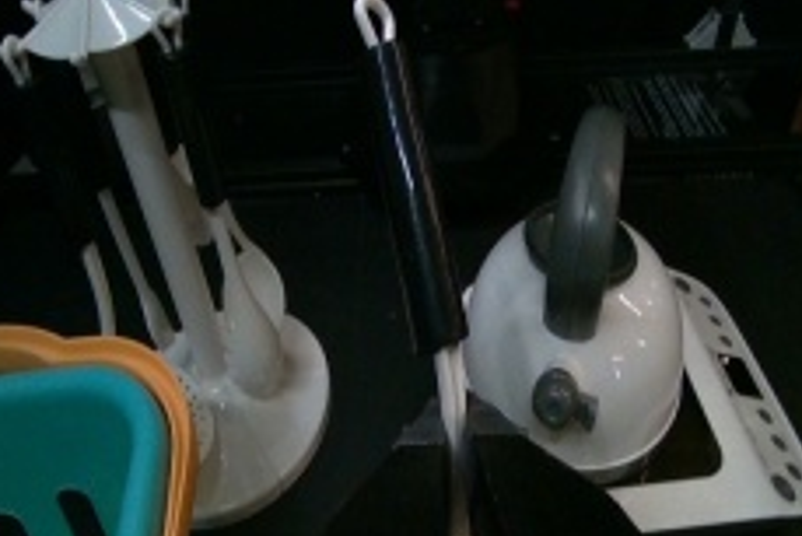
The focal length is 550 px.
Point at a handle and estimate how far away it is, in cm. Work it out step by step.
Position in the image: (579, 250)
Edge pixels: (553, 218), (616, 227)
Size in the image = sqrt((616 - 553)**2 + (227 - 218)**2) = 64 px
Actual size ~ 2.6 cm
Depth = focal length * actual size / size in the image = 550 * 2.6 / 64 = 22.3 cm
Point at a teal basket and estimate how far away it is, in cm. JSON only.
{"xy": [71, 460], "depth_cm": 21.0}
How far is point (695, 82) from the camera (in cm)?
60.6
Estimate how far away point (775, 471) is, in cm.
28.5
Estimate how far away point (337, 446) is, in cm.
34.4
